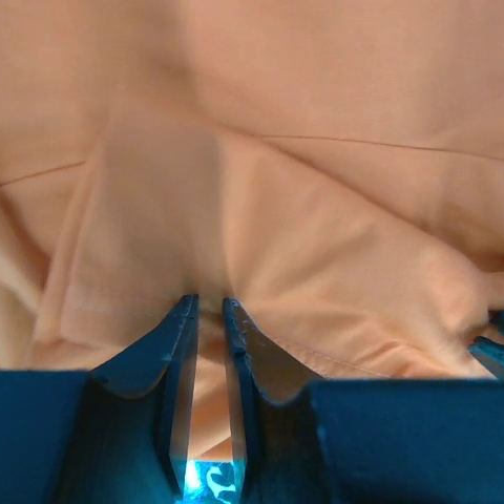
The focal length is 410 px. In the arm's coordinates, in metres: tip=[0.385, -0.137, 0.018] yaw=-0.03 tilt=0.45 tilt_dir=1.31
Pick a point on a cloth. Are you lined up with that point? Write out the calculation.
Cloth: pixel (328, 163)
Where the gripper would land: (208, 308)
Gap right in the picture ~ 0.039 m
Gap up in the picture ~ 0.052 m
Picture right, in the arm's axes = (cos(yaw), sin(yaw)) = (cos(-0.03), sin(-0.03)) = (1.000, -0.030)
Picture up, in the arm's axes = (-sin(yaw), cos(yaw)) = (0.030, 1.000)
Move = gap right * picture right + gap up * picture up = 0.039 * (1.000, -0.030) + 0.052 * (0.030, 1.000) = (0.041, 0.051) m
Goal = tip + move = (0.385, -0.137) + (0.041, 0.051) = (0.426, -0.086) m
Distance to move = sqrt(0.041**2 + 0.051**2) = 0.065 m
Lined up (within 0.02 m)? 0.065 >= 0.02, so no
